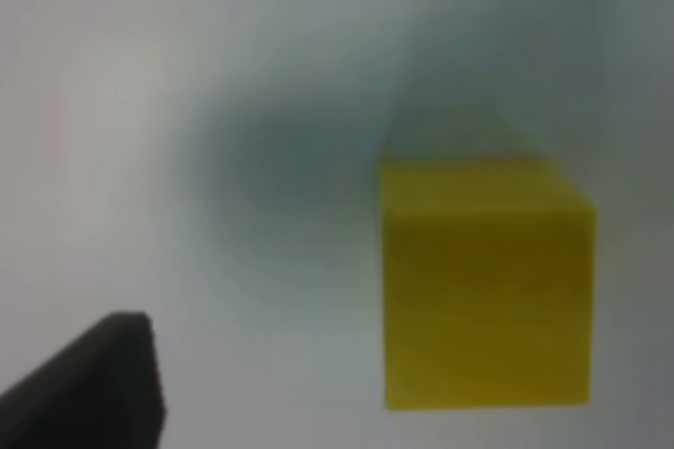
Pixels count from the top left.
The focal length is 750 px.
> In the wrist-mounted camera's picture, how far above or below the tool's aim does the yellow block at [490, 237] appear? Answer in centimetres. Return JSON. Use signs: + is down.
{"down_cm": -0.7}
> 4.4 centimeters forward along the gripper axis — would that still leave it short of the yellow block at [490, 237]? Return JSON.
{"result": false}
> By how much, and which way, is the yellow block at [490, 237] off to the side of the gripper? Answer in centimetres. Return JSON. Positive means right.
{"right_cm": 1.4}
